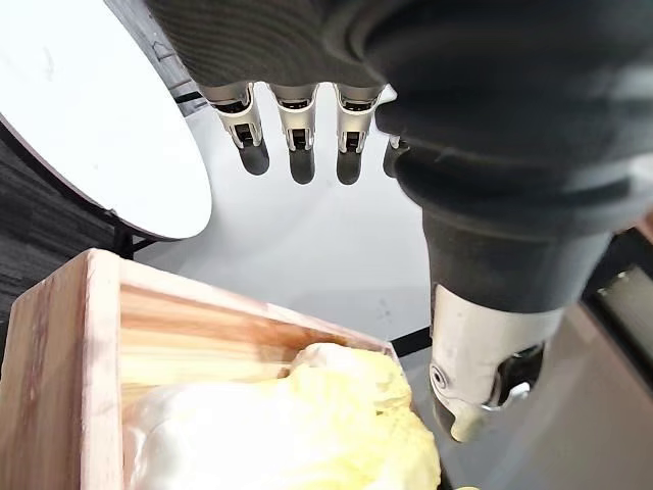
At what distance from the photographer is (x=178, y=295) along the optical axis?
0.637 feet

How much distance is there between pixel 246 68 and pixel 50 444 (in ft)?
0.497

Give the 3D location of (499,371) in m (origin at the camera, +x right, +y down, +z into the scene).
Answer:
(0.047, 0.033, 0.088)

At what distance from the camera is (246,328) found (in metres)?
0.263

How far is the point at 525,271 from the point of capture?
6.5 cm

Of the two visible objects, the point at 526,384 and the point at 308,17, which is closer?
the point at 308,17

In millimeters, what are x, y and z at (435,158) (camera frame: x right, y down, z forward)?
(20, -19, 63)

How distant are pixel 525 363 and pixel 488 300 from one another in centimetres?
2.7

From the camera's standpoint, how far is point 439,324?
91 mm

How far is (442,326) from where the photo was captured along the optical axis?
0.090 m

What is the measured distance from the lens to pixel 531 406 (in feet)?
1.485

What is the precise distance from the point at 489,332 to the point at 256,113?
131mm

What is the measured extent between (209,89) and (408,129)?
0.253 ft

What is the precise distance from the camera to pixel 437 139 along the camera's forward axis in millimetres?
57

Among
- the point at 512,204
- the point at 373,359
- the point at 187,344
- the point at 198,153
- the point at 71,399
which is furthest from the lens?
the point at 198,153

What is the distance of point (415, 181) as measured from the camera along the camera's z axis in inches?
2.64

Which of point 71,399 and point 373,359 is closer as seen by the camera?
point 71,399

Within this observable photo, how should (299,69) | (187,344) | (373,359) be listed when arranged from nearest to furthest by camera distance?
1. (299,69)
2. (187,344)
3. (373,359)

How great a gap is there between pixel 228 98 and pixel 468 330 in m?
0.115

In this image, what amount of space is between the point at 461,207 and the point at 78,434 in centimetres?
14.5

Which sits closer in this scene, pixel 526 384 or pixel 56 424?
pixel 526 384

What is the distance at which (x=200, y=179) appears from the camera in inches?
30.21

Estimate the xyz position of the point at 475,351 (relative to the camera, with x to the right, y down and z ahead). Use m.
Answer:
(0.039, 0.027, 0.086)
